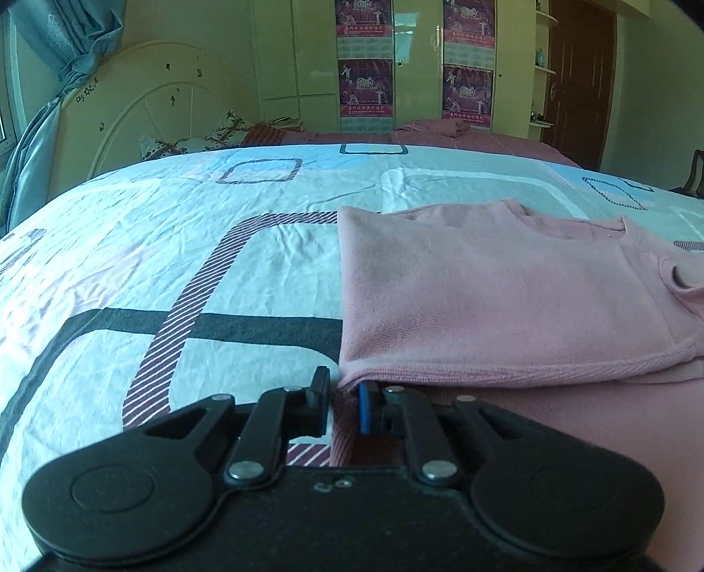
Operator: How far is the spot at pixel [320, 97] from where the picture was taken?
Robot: 6.7ft
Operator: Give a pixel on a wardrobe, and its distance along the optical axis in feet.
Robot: [308, 53], 6.0ft
